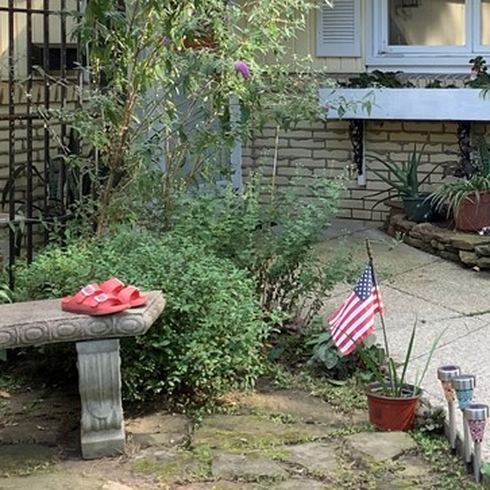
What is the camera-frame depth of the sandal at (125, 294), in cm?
404.6
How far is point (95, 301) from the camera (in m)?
4.257
